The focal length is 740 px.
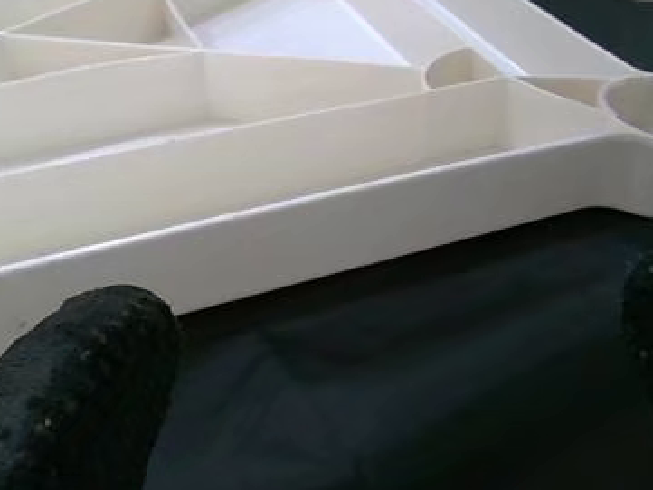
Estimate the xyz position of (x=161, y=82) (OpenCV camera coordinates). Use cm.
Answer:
(-6.3, -6.3, 28.3)

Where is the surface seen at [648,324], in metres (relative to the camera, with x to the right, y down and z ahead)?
(0.041, 0.010, 0.091)

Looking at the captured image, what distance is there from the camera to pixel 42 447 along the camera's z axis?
0.209ft

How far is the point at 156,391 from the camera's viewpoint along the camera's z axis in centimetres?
9.2

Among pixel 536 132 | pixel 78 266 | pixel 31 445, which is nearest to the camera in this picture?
pixel 31 445

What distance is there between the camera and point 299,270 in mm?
221

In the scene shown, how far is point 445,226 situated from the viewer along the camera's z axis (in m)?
0.232

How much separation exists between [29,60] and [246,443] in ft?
0.652

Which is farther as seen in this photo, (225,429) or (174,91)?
(174,91)

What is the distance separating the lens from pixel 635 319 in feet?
0.311

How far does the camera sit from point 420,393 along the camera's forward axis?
0.654 feet

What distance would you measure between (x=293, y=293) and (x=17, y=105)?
130 mm

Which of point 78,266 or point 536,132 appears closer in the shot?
point 78,266

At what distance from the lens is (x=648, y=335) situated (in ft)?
0.298

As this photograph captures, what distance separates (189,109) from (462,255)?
0.407 ft

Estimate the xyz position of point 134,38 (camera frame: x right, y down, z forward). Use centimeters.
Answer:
(-9.0, -9.8, 34.6)

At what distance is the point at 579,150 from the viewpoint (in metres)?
0.233

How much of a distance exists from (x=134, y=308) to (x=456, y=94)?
200mm

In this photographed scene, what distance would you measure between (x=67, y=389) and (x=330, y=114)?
0.187m

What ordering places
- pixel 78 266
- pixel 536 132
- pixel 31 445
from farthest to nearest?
1. pixel 536 132
2. pixel 78 266
3. pixel 31 445

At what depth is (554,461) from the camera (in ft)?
0.684

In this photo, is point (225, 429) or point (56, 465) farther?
point (225, 429)

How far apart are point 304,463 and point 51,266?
3.17 inches
